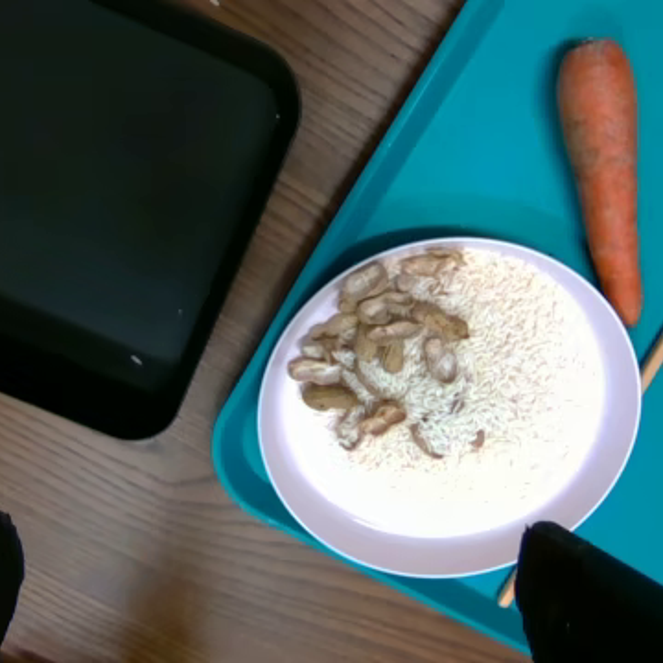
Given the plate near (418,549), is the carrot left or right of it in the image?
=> right
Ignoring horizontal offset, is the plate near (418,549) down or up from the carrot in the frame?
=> down
